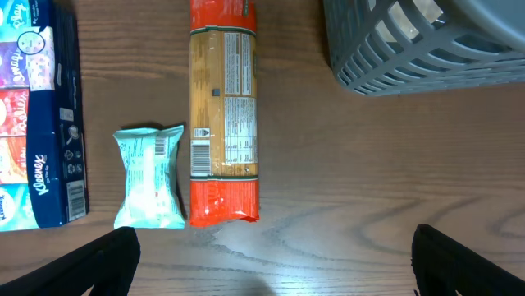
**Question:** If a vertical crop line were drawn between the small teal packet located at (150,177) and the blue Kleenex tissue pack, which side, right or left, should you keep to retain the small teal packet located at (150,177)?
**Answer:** right

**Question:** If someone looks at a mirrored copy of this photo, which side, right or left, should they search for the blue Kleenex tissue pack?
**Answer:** right

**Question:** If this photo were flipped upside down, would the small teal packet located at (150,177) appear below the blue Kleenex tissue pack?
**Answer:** no

